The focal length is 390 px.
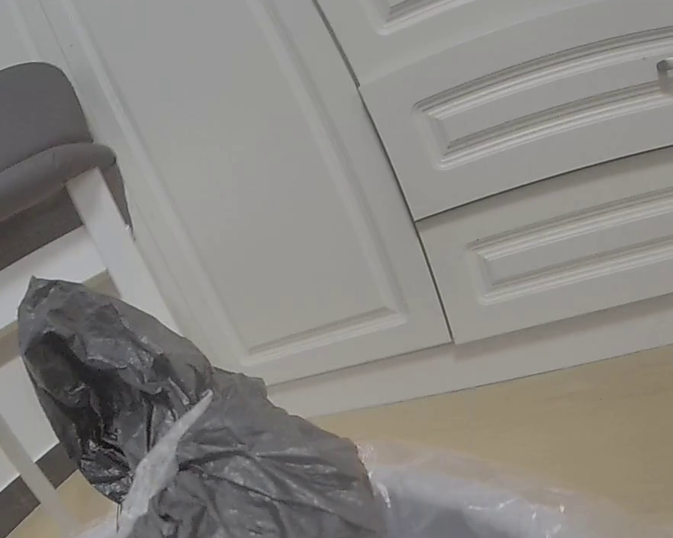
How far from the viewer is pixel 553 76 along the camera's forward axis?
43.4cm

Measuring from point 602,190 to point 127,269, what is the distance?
0.519m

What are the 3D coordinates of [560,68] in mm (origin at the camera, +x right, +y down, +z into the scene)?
(256, -240, 429)

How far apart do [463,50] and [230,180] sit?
0.350 metres

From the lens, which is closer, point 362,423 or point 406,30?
point 406,30

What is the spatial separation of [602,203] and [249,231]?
476 millimetres

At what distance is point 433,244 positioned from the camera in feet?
1.742

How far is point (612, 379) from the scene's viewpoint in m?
0.465

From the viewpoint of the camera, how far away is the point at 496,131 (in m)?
0.470

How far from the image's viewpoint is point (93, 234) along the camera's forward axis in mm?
247

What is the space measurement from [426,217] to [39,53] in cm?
73.9

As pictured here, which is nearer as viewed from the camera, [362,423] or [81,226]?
[81,226]

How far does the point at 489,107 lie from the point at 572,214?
16.1 centimetres

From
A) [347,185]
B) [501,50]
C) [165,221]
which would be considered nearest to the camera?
[501,50]

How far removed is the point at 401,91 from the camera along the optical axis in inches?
19.11

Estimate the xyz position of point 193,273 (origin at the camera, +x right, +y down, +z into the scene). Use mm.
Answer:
(-236, 2, 641)

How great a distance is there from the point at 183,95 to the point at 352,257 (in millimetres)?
347

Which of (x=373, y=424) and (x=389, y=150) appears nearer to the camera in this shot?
(x=389, y=150)

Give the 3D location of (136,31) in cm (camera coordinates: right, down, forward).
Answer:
(-28.8, -38.7, 55.2)

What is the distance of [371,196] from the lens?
21.21 inches

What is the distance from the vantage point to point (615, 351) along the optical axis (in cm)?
50.4

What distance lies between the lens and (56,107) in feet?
1.755

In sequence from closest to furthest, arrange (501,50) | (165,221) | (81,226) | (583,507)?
(81,226), (583,507), (501,50), (165,221)
